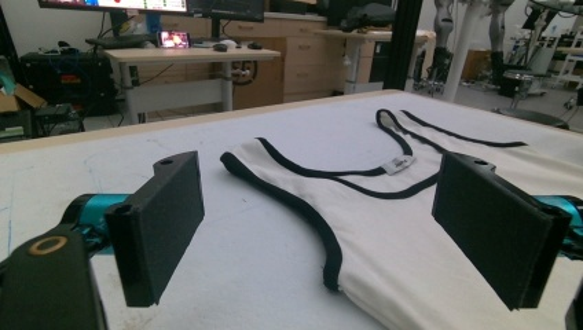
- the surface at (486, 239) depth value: 3.1 in
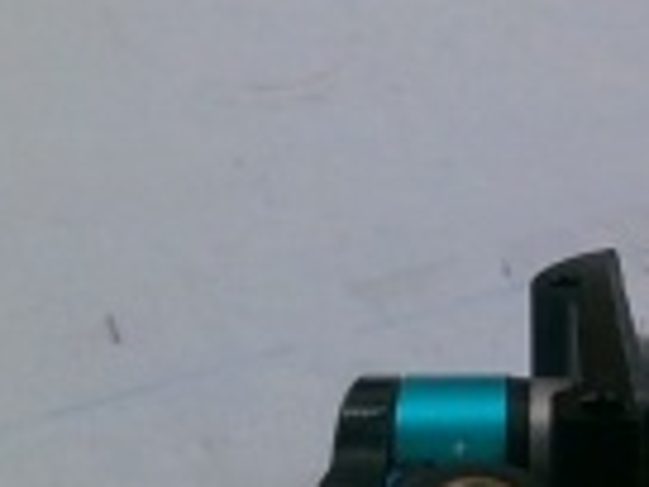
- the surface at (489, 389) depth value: 3.6 in
